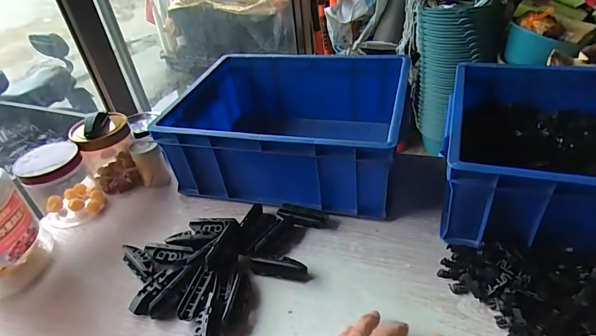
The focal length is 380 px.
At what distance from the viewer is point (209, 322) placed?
15.84 inches

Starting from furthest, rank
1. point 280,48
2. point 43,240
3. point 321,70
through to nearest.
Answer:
point 280,48, point 321,70, point 43,240

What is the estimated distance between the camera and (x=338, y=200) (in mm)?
511

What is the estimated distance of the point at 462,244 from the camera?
45.5 centimetres

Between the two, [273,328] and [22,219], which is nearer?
[273,328]

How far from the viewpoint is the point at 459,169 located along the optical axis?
1.289 ft

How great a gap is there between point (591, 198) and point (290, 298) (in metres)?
0.32

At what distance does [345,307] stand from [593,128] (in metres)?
0.41

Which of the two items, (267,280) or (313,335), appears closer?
(313,335)

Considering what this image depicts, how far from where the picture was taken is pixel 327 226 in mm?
506

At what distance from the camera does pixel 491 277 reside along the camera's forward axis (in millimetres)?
409

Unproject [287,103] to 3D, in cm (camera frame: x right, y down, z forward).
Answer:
(-2.1, -12.5, 74.1)

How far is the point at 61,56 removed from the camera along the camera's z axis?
6.101 ft

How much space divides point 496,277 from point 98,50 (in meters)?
0.84

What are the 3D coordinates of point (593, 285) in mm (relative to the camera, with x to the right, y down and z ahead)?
(296, 117, 379)

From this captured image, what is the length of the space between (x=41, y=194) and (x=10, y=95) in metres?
1.47

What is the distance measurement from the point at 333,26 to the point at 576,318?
1637 mm

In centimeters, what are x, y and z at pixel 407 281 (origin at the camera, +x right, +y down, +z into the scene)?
(12.6, 13.0, 43.4)

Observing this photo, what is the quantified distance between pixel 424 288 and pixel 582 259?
6.30 inches

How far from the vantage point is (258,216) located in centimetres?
52.0

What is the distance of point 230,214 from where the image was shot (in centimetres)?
55.0

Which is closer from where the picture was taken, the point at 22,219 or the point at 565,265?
the point at 565,265

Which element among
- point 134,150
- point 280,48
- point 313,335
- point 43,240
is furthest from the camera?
point 280,48
